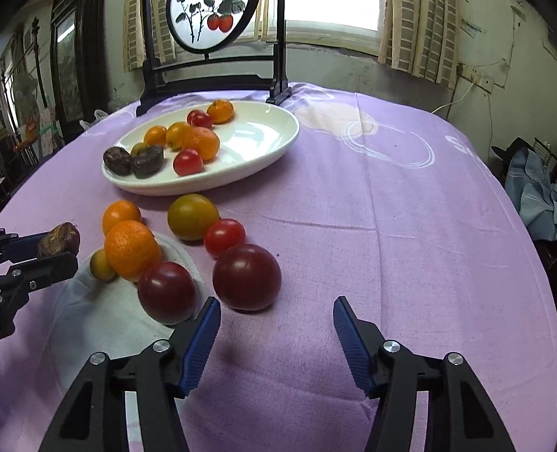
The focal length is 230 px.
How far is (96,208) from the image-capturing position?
0.684ft

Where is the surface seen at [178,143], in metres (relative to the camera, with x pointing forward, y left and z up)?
(0.266, 0.127, 0.108)

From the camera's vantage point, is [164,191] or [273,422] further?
[164,191]

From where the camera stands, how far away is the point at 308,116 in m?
0.370

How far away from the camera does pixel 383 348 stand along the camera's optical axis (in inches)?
2.75

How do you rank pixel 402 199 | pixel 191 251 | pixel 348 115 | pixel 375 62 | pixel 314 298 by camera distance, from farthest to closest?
pixel 375 62 → pixel 348 115 → pixel 402 199 → pixel 191 251 → pixel 314 298

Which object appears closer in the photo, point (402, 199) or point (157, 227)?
point (157, 227)

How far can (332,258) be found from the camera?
0.555 feet

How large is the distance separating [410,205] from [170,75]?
1375 millimetres

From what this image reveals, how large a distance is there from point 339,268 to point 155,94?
0.622 metres

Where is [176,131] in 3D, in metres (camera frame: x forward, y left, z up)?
(0.261, 0.129, 0.124)

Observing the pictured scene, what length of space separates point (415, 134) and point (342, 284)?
1.109ft

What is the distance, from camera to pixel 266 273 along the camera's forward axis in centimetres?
12.4

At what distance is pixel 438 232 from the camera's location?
0.185 m

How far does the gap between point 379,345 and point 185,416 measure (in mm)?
109

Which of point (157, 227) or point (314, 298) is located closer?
point (314, 298)

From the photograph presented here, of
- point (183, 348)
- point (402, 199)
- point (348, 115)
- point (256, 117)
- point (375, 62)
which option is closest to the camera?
point (183, 348)

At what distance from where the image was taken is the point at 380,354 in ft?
0.224

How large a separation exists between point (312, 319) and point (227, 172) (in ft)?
0.429

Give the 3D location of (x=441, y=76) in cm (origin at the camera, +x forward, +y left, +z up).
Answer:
(58.2, -61.7, 59.0)

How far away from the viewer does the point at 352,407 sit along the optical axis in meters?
0.093

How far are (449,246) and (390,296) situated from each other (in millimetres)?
91

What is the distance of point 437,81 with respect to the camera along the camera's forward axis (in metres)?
0.608
